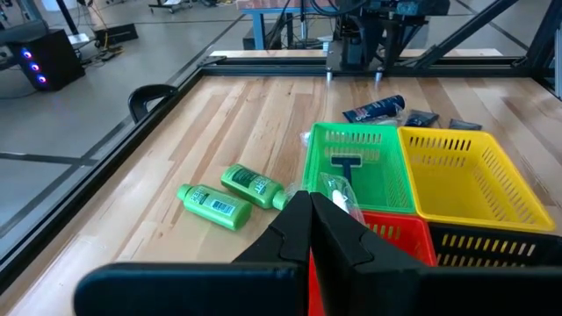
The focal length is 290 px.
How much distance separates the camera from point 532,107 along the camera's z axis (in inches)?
19.49

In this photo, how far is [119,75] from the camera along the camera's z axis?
3169 millimetres

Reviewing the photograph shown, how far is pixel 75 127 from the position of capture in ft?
7.643

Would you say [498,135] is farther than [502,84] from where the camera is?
No

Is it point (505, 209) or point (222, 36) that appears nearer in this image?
point (505, 209)

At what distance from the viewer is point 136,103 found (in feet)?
1.864

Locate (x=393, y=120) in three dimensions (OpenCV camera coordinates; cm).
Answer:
(18.8, -6.7, 48.1)

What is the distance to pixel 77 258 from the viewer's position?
1.036ft

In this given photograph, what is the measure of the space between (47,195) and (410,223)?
2108 mm

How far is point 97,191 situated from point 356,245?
436mm

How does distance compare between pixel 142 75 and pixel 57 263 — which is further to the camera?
pixel 142 75

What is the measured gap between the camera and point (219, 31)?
4.227 m

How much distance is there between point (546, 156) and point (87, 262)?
1.976 feet

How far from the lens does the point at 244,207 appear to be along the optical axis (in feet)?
1.088

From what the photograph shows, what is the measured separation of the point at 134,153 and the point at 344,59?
1.548 feet

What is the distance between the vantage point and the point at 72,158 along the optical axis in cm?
197.7

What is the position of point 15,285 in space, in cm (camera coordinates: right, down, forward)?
(-27.9, 13.1, 29.5)

